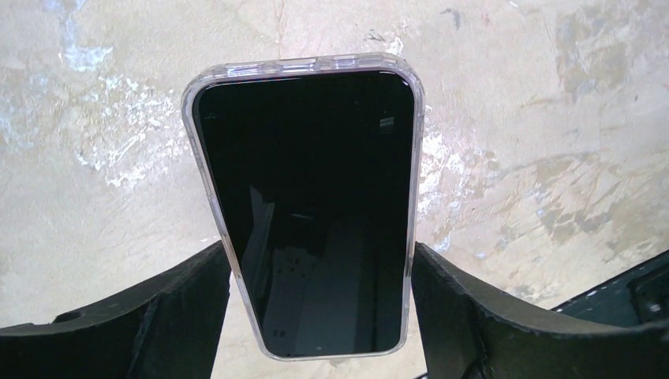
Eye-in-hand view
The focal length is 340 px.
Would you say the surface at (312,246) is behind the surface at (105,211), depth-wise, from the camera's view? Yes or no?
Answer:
no
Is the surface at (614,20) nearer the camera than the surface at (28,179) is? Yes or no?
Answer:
no
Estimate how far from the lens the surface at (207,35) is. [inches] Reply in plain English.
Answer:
10 in.
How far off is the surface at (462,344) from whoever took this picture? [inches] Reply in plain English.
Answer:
3 in from the camera.
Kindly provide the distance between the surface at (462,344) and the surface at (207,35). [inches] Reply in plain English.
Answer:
They're about 11 in apart.
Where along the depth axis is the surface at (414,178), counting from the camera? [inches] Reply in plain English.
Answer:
About 5 in from the camera.
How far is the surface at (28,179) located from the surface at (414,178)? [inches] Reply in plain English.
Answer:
Best guess: 12 in.
